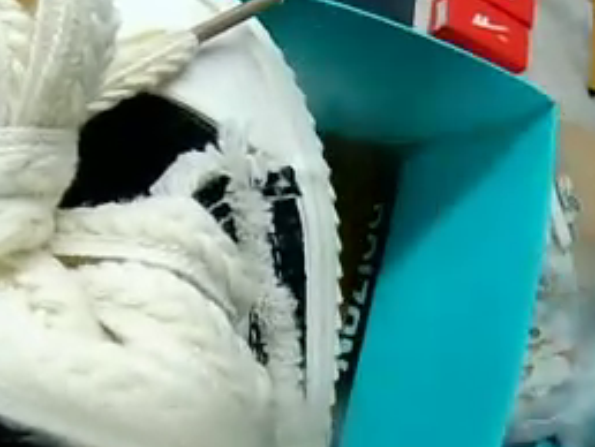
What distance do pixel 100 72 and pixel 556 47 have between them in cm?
173.2

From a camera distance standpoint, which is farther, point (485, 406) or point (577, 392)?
point (577, 392)

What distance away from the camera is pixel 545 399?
116.5 cm

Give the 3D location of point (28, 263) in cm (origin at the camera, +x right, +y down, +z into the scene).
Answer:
(-3.8, 0.4, 6.1)

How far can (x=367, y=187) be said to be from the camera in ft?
1.089

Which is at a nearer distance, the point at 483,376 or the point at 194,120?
the point at 194,120

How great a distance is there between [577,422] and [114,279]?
4.824 ft

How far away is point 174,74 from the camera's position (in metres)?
0.090

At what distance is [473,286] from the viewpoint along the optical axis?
229 mm

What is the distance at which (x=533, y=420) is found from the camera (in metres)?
1.174

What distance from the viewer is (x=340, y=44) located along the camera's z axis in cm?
20.1

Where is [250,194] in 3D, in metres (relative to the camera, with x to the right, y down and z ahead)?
(-0.008, -0.005, 0.086)

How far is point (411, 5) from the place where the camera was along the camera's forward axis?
370 mm

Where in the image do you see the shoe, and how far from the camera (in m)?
[84,379], 0.053 m

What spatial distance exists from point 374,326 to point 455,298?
69 millimetres

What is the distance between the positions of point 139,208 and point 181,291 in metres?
0.015

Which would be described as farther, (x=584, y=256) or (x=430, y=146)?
(x=584, y=256)

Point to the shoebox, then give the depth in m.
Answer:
(439, 330), 0.241 m

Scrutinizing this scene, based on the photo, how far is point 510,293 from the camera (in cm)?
20.7
